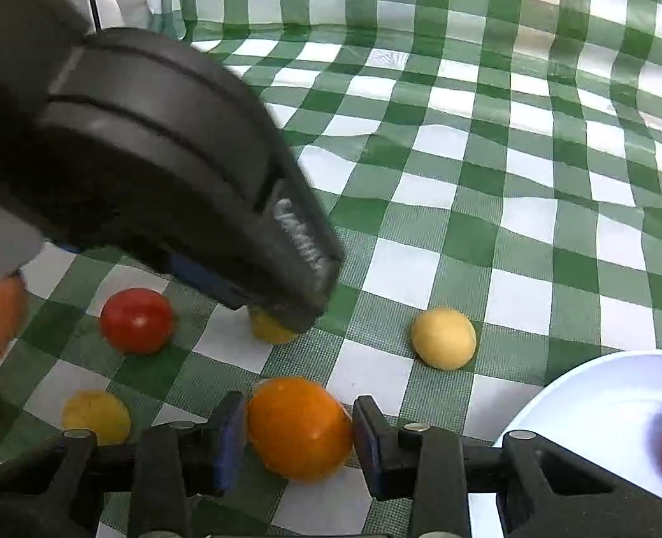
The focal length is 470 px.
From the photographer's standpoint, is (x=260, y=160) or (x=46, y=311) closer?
(x=260, y=160)

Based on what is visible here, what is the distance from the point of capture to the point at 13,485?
6.4 centimetres

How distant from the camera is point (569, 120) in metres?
0.318

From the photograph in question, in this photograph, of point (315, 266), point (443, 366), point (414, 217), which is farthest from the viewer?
point (414, 217)

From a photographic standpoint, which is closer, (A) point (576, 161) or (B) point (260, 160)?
(B) point (260, 160)

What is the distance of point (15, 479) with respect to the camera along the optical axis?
6.5cm

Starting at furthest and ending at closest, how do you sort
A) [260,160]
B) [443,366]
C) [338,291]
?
[338,291] > [443,366] > [260,160]

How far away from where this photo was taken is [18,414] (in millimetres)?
173

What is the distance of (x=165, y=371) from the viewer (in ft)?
0.641

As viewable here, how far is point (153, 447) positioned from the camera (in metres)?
0.082

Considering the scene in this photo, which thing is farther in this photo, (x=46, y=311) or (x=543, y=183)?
(x=543, y=183)

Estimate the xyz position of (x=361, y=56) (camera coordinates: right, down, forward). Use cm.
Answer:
(2.8, -18.5, 38.6)

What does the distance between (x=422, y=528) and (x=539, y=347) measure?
6.58 inches

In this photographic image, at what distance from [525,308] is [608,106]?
24.2 cm

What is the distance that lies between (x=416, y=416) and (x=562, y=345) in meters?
0.080

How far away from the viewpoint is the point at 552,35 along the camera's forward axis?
345 millimetres

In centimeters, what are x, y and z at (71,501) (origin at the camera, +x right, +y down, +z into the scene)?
(-4.0, 3.6, 6.0)

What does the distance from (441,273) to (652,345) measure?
119mm

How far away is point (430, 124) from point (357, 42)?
0.142m

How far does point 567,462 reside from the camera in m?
0.078

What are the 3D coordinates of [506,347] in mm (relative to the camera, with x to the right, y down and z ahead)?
(81, 35, 207)

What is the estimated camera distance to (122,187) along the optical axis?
70 millimetres

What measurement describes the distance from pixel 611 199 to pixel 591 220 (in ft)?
0.119
